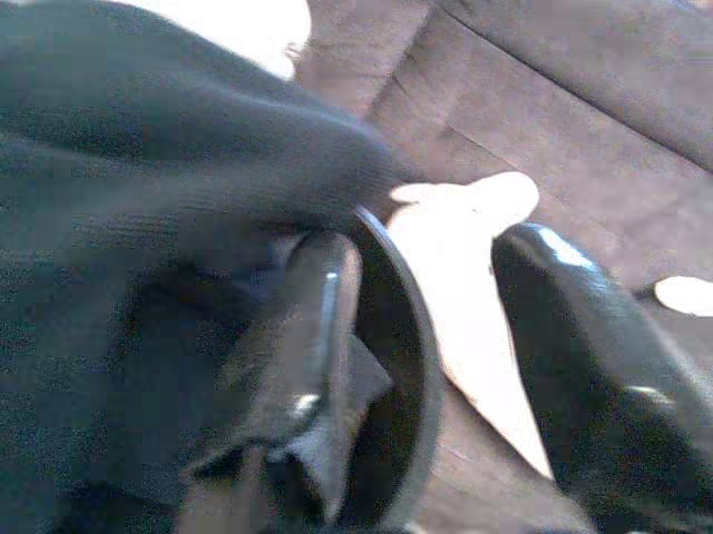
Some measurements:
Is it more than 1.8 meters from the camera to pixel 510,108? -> nope
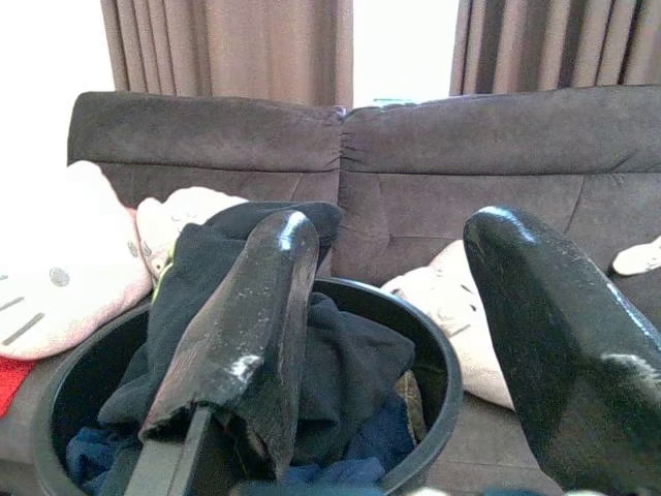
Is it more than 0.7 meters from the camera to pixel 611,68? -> yep
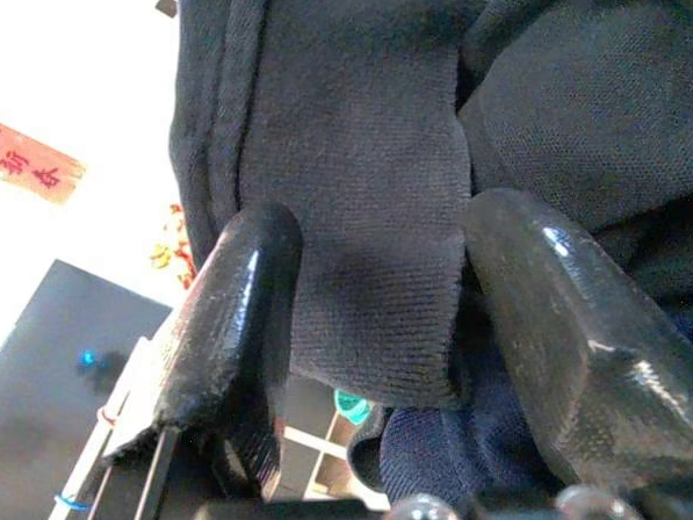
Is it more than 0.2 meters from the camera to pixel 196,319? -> nope
